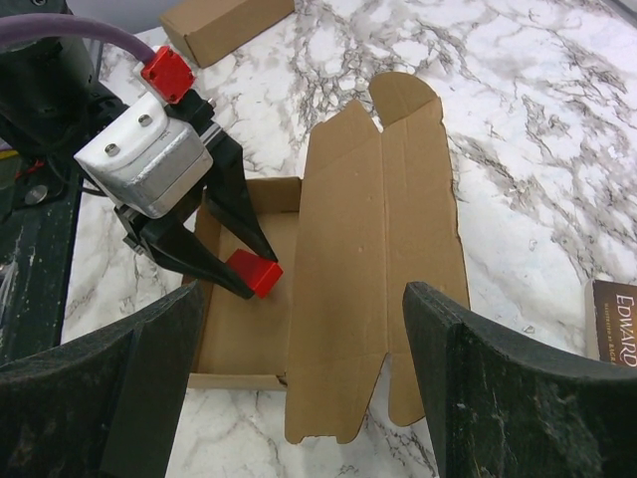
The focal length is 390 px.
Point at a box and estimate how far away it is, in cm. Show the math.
Position in the image: (368, 226)
Opposite edges: (285, 417), (423, 83)
Span in the image = √((423 − 285)² + (417 − 83)²) = 361 px
Physical span ≈ 24.7 cm
Depth = focal length × physical span ÷ span in the image = 390 × 24.7 ÷ 361 = 26.7 cm
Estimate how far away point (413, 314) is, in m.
0.138
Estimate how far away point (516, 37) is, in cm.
48.9
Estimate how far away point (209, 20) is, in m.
0.543
